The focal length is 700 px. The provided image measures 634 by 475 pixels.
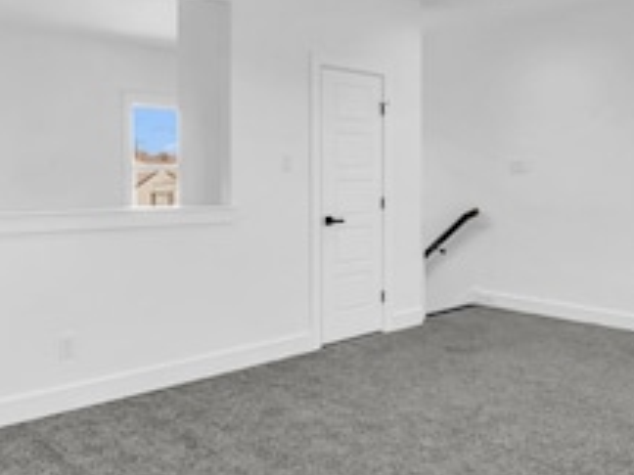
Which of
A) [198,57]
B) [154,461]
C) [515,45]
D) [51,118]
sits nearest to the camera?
[154,461]

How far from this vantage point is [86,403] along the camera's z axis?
4.07m

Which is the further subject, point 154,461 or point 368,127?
point 368,127

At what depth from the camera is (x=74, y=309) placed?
4.06 metres

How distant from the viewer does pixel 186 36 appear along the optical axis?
5069mm

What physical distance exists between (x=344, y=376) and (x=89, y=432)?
1.46 meters

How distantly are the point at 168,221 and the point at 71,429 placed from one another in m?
1.25

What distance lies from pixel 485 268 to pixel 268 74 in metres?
2.98

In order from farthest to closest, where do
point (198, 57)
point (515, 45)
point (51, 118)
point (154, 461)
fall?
point (51, 118) → point (515, 45) → point (198, 57) → point (154, 461)

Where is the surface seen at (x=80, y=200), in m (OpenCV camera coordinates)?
(-2.42, -0.44, 8.00)

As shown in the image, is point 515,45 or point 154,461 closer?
point 154,461

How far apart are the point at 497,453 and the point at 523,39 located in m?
4.15

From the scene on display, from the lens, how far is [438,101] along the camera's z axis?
689 cm

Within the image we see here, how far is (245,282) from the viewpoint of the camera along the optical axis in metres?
4.73

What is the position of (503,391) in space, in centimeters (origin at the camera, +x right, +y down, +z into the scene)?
(111, 88, 399)

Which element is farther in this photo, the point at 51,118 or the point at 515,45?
the point at 51,118

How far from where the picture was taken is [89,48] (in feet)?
25.6

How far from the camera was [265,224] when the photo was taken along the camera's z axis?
4.79 meters

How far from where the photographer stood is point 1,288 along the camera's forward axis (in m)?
3.84

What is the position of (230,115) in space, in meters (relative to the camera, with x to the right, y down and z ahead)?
(-0.50, -0.80, 4.56)

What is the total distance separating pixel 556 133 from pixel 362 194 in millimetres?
1895

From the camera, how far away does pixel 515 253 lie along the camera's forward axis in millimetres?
6238

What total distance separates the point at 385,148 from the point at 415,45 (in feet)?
3.05
